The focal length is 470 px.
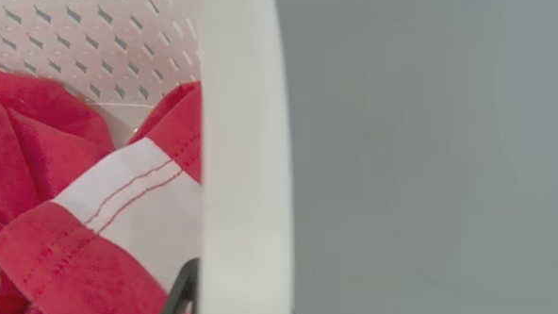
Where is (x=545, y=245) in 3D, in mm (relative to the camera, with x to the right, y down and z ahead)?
(122, 41, 224)

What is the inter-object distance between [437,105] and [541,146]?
0.166ft

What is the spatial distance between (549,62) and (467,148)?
0.184ft

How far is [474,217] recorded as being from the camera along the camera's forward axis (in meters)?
0.230

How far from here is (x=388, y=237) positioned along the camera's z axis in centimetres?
22.3

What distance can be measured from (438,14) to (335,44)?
0.183 feet

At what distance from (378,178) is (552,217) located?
0.265ft

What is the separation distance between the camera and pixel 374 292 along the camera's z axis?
21.5 cm

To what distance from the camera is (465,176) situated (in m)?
0.235

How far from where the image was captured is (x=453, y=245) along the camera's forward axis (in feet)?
0.743

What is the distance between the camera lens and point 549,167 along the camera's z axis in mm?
233

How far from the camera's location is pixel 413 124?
0.790 feet

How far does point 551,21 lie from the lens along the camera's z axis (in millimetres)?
251

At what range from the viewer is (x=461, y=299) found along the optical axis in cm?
22.0

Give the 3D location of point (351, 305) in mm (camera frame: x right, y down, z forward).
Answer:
(33, 68, 211)

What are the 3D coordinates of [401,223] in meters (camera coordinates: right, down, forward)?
(0.057, 0.032, 0.226)
